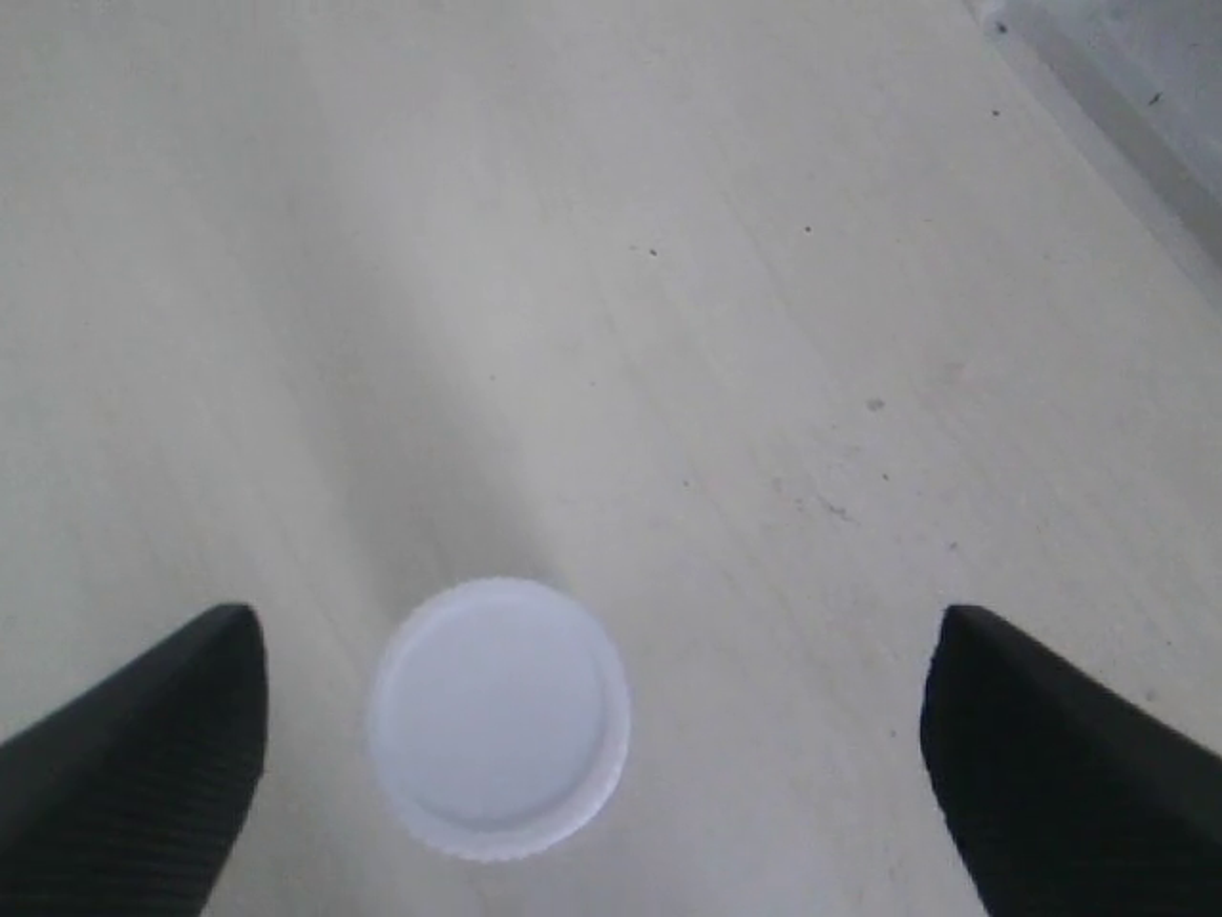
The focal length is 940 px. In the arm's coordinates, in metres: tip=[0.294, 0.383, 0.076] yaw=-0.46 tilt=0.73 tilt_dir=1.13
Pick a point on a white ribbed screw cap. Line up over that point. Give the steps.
White ribbed screw cap: pixel (501, 715)
Going straight down, the gripper lands at: (603, 675)
Error right in the picture ≈ -0.014 m
Error up in the picture ≈ -0.005 m
Picture right, in the arm's axes = (cos(yaw), sin(yaw)) = (cos(-0.46), sin(-0.46)) = (0.896, -0.444)
Picture up, in the arm's axes = (-sin(yaw), cos(yaw)) = (0.444, 0.896)
Move = error right × picture right + error up × picture up = -0.014 × (0.896, -0.444) + (-0.005) × (0.444, 0.896) = (-0.015, 0.002) m
Target = tip + move = (0.294, 0.383) + (-0.015, 0.002) = (0.279, 0.385) m
Length of the move = √((-0.015)² + 0.002²) = 0.015 m
Already lined up (within 0.02 m)? 0.015 < 0.02, so yes
